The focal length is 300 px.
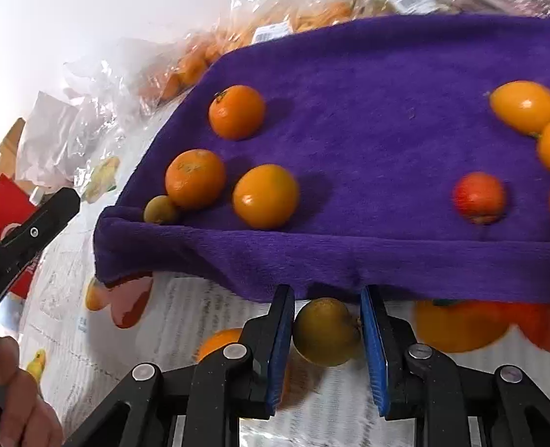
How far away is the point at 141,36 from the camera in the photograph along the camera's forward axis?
0.420 meters

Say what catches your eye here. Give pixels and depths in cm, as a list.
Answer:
- purple towel (396, 88): 18.7 cm
- olive fruit (326, 330): 10.0 cm

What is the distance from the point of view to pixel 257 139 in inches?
8.57

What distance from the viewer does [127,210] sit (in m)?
0.194

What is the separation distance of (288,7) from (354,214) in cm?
27.5

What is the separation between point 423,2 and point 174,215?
280 mm

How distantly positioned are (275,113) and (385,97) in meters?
0.085

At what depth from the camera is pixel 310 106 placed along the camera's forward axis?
0.215 meters

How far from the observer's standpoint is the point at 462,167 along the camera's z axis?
5.26 inches

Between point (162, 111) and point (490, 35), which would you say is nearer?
point (490, 35)

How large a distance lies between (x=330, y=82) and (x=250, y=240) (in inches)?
6.48

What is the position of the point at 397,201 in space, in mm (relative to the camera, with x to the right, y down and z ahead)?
(60, -11, 142)

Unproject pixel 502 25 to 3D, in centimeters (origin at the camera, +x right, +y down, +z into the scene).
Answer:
(16.9, -15.6, 14.7)

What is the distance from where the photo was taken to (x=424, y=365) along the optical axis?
0.067m

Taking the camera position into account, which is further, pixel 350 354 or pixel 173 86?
pixel 173 86

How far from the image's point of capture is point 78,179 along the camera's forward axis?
32.0 centimetres

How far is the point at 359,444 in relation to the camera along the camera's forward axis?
0.094 m

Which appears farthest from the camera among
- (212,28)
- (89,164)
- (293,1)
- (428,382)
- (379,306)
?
(212,28)
